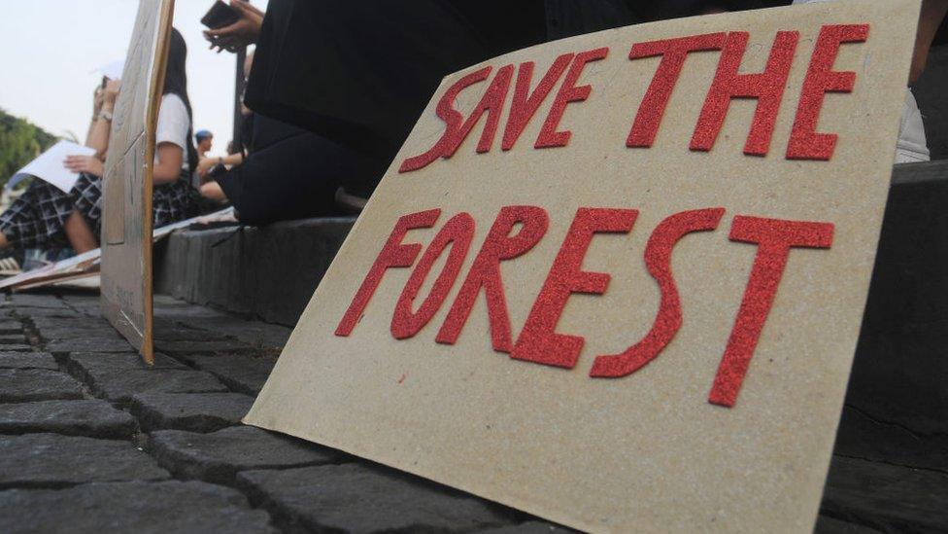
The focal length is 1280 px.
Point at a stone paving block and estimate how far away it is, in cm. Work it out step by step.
Position in the image: (232, 451)
Endpoints: (151, 451), (343, 455)
Span in the image = sqrt((343 - 151)^2 + (455 - 451)^2) = 192 px
Physical span ≈ 10.0 cm
Depth = focal length * physical span / span in the image = 1280 * 10.0 / 192 = 66.7 cm
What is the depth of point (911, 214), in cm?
70.2
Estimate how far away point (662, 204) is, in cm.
63.4
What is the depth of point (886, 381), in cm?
70.9
